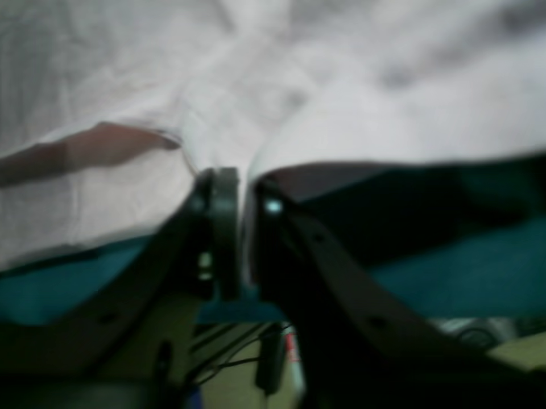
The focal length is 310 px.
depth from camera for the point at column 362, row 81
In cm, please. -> The camera is 15.8cm from the point at column 362, row 81.
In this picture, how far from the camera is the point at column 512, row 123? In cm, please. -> It's 13.3cm away.
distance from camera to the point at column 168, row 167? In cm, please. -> Close to 20.7cm.
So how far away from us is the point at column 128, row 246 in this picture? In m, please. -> About 0.220m from the camera.
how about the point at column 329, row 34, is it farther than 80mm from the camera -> Yes.
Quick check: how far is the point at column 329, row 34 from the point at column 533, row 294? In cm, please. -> 15.0cm or so.
